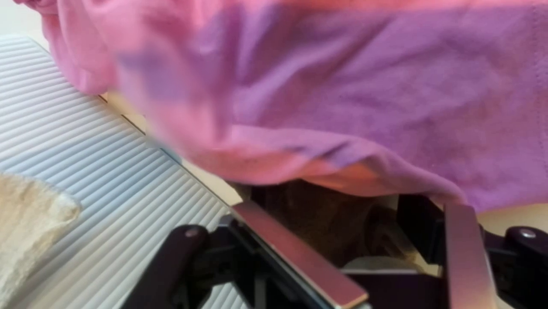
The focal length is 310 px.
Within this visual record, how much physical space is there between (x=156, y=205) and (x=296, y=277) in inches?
7.30

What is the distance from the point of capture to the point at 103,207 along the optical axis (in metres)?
0.217

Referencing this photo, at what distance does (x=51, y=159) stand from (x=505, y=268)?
0.858ft

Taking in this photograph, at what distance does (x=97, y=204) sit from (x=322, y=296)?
0.643 ft

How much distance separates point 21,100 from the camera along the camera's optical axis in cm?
22.8

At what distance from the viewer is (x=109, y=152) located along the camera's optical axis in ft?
0.795

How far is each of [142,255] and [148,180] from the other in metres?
0.060

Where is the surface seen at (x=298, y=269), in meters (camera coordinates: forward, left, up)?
(0.083, -0.006, -0.030)

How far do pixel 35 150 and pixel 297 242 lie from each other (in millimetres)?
209

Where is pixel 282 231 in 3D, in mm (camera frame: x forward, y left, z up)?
(103, -3, -25)

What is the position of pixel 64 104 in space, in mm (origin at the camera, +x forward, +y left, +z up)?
(245, 164, 40)

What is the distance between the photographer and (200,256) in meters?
0.098

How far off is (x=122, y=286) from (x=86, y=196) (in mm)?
66

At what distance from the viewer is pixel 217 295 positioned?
23.8 centimetres

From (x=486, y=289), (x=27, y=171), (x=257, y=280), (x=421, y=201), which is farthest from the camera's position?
(x=27, y=171)

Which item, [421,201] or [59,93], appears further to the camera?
[59,93]

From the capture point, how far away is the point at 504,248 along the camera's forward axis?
0.114 metres

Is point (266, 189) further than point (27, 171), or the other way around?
point (27, 171)

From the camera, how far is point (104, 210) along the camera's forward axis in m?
0.217

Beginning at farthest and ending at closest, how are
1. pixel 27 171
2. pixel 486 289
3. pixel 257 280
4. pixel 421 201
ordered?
1. pixel 27 171
2. pixel 421 201
3. pixel 257 280
4. pixel 486 289

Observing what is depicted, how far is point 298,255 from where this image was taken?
0.294ft

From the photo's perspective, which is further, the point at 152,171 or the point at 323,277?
the point at 152,171

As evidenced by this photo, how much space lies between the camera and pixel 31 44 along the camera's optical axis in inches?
10.25
